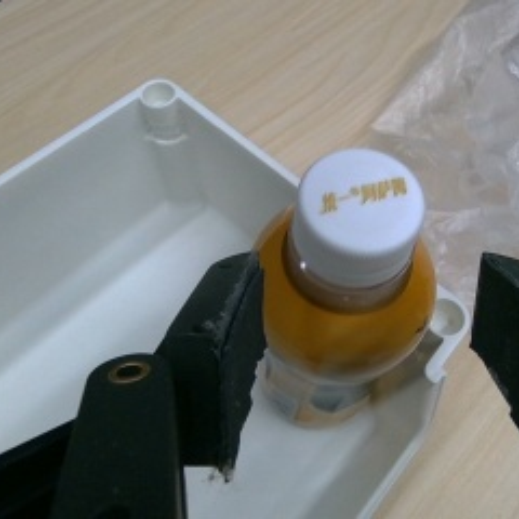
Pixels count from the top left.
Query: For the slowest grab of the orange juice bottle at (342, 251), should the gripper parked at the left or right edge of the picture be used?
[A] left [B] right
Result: [A] left
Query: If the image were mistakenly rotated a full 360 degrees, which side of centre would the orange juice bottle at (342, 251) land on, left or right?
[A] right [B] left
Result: [A] right
